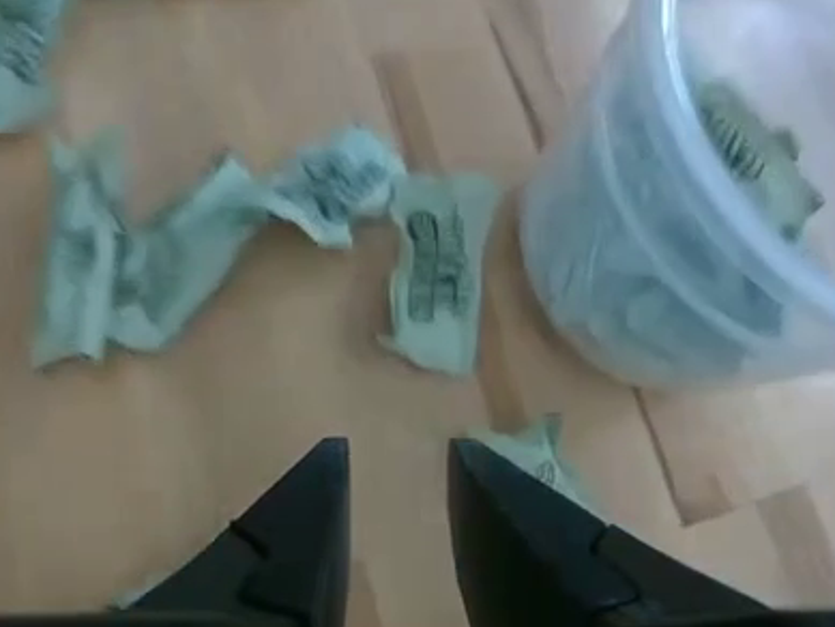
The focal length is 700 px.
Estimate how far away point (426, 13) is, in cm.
21.6
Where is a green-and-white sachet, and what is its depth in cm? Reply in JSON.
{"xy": [441, 207], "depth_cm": 18.8}
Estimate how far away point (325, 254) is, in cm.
18.6
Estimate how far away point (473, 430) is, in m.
0.18
